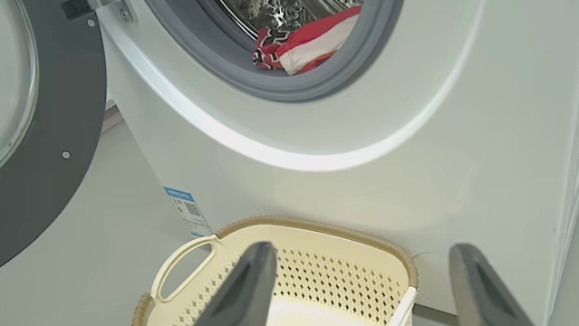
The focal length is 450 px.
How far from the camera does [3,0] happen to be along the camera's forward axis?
43.5 centimetres

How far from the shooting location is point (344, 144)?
0.449 meters

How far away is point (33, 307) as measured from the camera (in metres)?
0.729

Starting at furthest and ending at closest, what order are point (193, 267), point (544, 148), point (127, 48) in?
point (193, 267)
point (127, 48)
point (544, 148)

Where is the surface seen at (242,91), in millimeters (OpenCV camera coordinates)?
(-49, -75, 494)

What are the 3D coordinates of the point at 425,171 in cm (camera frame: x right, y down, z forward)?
(12.1, 0.7, 38.9)

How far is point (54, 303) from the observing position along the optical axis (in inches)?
28.41

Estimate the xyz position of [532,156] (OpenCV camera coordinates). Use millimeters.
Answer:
(185, -6, 324)

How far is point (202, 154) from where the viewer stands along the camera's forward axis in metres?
0.569

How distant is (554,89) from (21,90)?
463 millimetres

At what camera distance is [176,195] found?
67.2 cm

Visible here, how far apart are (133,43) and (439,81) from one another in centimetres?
36.3

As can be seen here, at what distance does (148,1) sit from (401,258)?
0.371 meters

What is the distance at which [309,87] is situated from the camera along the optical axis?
0.434 m

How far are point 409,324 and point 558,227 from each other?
15.6 centimetres

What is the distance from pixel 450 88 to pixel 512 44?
0.178 feet

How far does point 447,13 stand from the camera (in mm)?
321

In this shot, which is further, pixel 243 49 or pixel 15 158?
pixel 243 49

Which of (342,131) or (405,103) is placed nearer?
(405,103)

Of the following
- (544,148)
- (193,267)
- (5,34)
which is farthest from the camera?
(193,267)

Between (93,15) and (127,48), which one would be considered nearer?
(93,15)

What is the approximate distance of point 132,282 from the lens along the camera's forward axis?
716mm

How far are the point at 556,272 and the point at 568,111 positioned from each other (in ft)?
0.596
